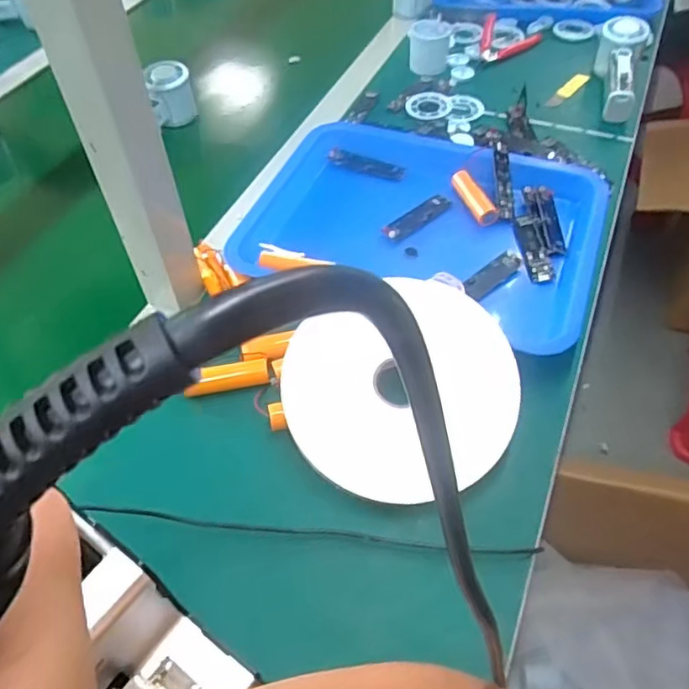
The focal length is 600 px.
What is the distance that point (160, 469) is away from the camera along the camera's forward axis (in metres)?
0.445

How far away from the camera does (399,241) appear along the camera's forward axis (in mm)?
616

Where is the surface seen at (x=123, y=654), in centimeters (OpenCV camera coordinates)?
(-11.4, 15.9, 30.9)

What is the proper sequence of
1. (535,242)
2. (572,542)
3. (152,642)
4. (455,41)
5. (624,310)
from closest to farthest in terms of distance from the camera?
1. (152,642)
2. (535,242)
3. (455,41)
4. (572,542)
5. (624,310)

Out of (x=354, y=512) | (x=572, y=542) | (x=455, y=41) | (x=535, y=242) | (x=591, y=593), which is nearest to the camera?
(x=354, y=512)

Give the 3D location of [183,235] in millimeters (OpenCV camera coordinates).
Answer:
(-138, -93, 518)

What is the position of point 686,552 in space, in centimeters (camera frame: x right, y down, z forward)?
(58.8, 35.7, 103.6)

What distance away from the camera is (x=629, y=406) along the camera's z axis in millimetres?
1752

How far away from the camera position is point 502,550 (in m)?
0.424

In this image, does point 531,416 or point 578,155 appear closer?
point 531,416

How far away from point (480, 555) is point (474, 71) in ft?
2.140

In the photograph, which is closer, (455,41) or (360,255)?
(360,255)

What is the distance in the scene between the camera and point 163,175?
0.465m

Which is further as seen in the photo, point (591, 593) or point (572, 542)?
point (572, 542)

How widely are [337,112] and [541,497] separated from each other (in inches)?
21.69

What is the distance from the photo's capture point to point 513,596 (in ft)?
1.330

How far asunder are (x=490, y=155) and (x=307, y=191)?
198mm

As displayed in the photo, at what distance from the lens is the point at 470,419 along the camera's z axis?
0.461 metres

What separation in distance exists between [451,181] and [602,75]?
0.303m

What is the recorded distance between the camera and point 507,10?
92.5cm

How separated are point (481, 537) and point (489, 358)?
13.6 cm

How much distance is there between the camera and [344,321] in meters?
0.479

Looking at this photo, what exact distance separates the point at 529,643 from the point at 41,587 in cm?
104.9
